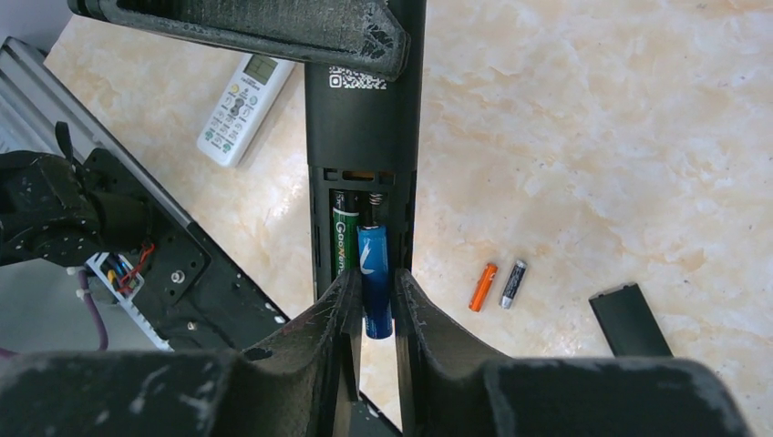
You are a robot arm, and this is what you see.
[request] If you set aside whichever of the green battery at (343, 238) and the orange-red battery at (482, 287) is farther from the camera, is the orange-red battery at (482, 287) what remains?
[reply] no
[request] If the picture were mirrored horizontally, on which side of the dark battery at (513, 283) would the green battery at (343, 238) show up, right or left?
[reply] right
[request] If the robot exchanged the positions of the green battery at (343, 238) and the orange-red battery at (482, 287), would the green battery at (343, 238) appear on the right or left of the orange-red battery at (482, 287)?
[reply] right
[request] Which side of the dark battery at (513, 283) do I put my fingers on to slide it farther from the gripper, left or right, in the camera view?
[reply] left
